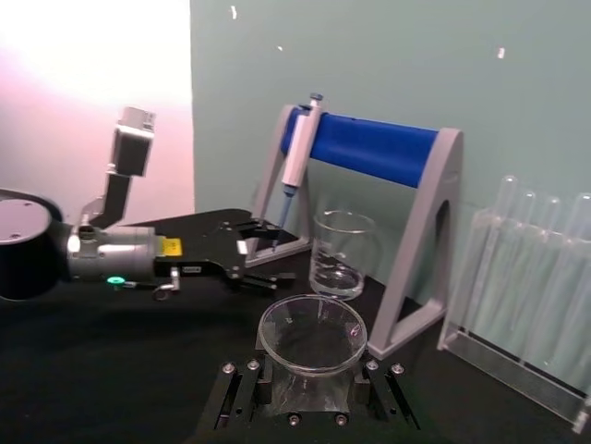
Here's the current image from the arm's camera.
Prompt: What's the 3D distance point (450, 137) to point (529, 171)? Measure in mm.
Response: 114 millimetres

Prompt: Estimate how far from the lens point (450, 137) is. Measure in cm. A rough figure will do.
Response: 39 centimetres

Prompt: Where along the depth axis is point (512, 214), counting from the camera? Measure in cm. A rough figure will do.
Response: 40 centimetres

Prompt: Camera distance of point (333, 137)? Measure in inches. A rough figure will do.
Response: 20 inches

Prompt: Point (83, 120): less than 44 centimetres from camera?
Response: no

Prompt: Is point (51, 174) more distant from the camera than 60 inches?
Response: no

